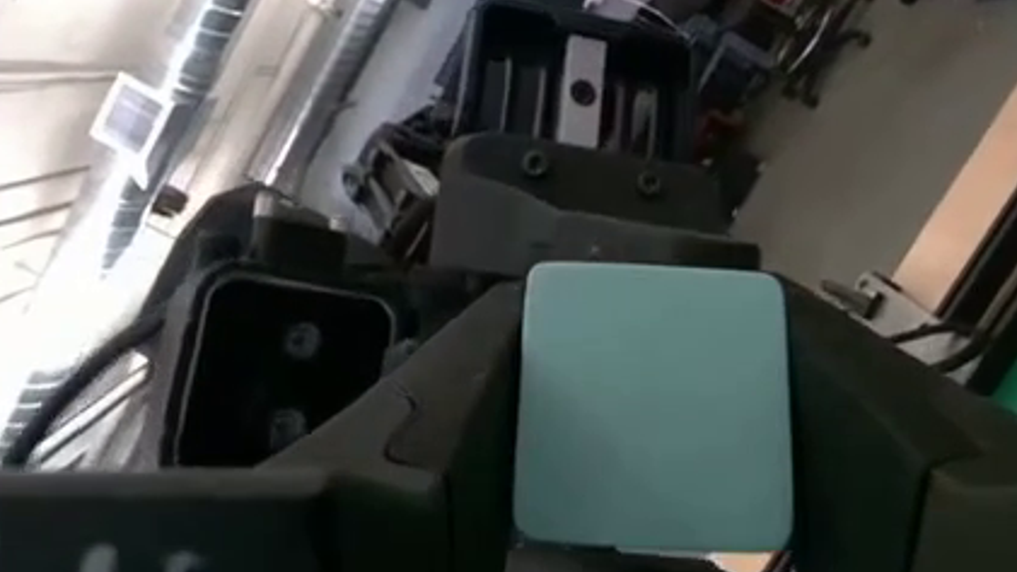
[request] Is the breadth of the mint green block smaller than 4.4 centimeters? (Y/N)
[reply] Y.
[request] Please report the distance between the lens and the mint green block. (Unit: cm) Reply in plain English.
[reply] It's roughly 8 centimeters from the lens.
